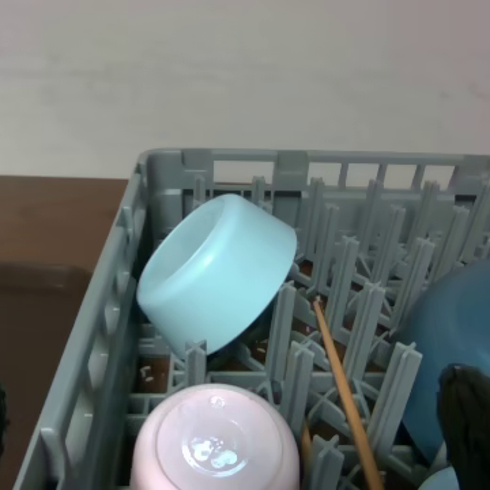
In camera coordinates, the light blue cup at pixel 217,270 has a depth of 0.250 metres.
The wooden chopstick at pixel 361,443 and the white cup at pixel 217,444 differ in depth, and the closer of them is the white cup.
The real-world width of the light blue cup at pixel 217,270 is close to 0.100 metres.
